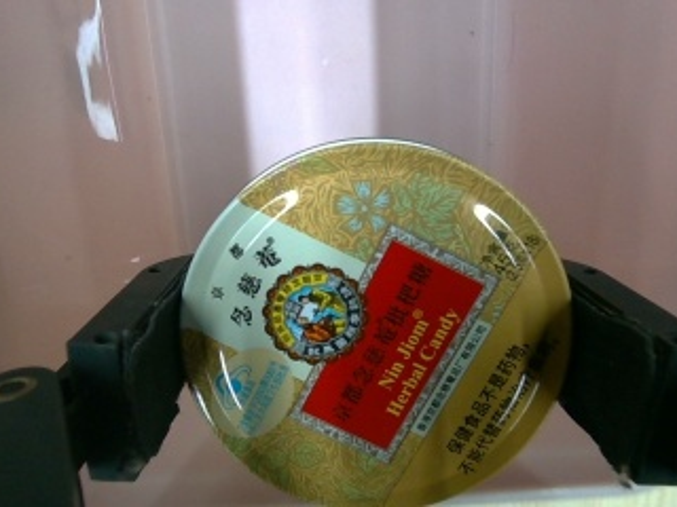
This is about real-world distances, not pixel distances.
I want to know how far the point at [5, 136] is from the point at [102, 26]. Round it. 0.06m
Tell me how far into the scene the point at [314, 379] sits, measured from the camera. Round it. 0.07m
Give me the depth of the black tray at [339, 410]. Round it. black tray not visible
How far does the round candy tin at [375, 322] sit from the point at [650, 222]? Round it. 0.21m
